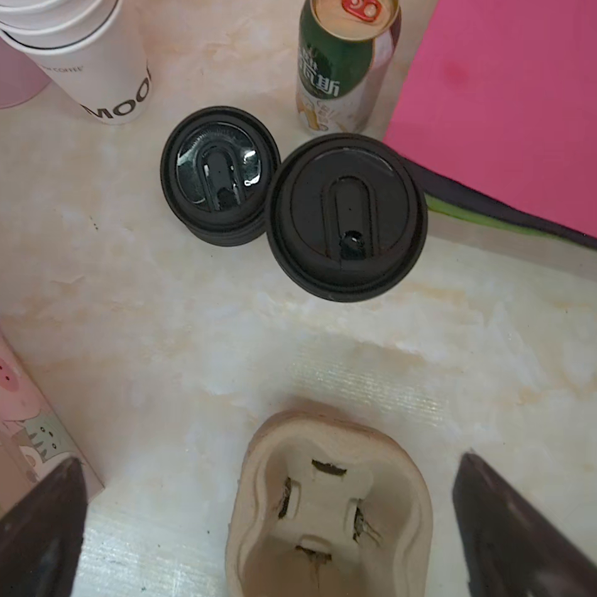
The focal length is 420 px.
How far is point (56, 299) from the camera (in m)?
0.337
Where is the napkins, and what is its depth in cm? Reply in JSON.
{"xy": [572, 75], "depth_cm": 31.0}
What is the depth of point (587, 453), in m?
0.303
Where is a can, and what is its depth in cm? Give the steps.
Pixel: (344, 56)
Edges: (297, 45), (394, 51)
Size in the image = √((394 - 297)² + (51 - 45)²) = 97 px
Physical size ≈ 6.1 cm
Depth = focal length · physical size / size in the image = 420 · 6.1 / 97 = 26.4 cm
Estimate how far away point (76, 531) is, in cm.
9.7
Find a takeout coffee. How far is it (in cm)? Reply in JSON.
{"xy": [348, 216], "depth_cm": 21.8}
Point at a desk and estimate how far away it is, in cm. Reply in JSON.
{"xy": [180, 337], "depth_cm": 32.8}
